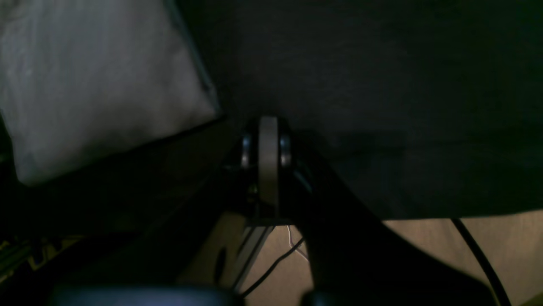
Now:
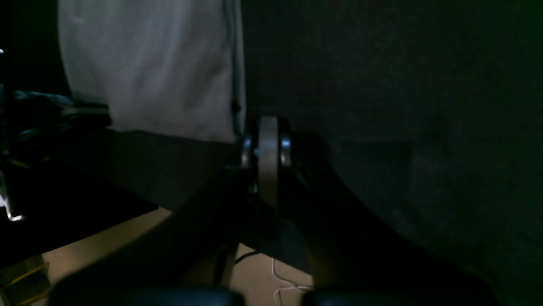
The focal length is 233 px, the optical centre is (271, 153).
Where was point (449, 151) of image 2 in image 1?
[411, 27]
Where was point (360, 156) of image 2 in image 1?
[334, 74]
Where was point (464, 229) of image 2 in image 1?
[459, 96]
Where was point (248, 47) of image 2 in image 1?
[192, 23]
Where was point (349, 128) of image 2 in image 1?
[313, 52]
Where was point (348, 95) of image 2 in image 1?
[299, 21]
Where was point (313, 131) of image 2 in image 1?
[282, 72]
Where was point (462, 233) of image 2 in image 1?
[459, 101]
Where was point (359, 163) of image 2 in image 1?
[336, 81]
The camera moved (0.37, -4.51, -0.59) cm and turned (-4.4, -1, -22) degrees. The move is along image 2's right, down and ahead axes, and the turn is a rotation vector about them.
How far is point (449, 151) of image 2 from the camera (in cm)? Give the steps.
In image 1: (411, 27)
Lens distortion: small
Without the rotation = (411, 27) rotated by (4.4, 1, 22) degrees = (464, 68)
Disparity in y = 68 - 151 = -83 px
Pixels from centre = 68 - 153 = -85 px
Depth = (focal length * move down - pixels from centre * move ahead) / disparity = (233 * (-4.51) - (-85) * (-0.59)) / (-83) = (-1050.83 - 50.15) / (-83) = -1100.98 / (-83) = 13.3 cm
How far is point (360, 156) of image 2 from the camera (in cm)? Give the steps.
In image 1: (334, 74)
Lens distortion: small
Without the rotation = (334, 74) rotated by (4.4, 1, 22) degrees = (369, 85)
Disparity in y = 85 - 156 = -71 px
Pixels from centre = 85 - 153 = -68 px
Depth = (focal length * move down - pixels from centre * move ahead) / disparity = (233 * (-4.51) - (-68) * (-0.59)) / (-71) = (-1050.83 - 40.12) / (-71) = -1090.95 / (-71) = 15.4 cm
